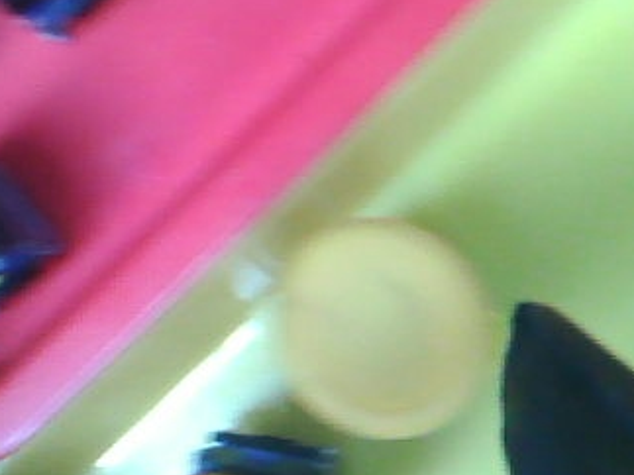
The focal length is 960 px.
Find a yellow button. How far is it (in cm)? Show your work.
Pixel: (385, 326)
Endpoints: (386, 220), (386, 438)
Size in the image = 438 - 220 = 218 px
Real size: about 3.8 cm
Distance = focal length * real size / size in the image = 960 * 3.8 / 218 = 16.7 cm
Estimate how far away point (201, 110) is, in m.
0.26
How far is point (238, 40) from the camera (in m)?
0.26
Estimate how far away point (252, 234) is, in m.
0.23
